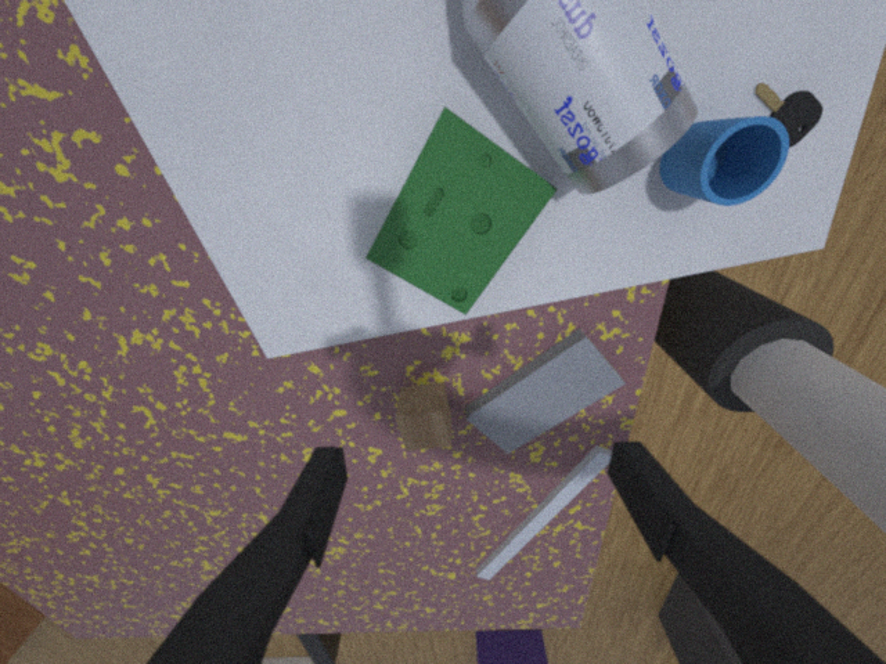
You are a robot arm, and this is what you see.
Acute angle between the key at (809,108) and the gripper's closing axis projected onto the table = 33°
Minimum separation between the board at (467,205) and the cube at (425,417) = 7.2 centimeters
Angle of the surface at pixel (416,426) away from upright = 90°
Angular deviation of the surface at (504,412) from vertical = 90°
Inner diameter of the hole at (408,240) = 1.3 centimeters
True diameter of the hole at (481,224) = 1.4 centimeters
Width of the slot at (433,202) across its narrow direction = 0.7 centimeters
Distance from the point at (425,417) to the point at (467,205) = 16.1 centimeters
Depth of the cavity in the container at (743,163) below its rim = 3.9 centimeters
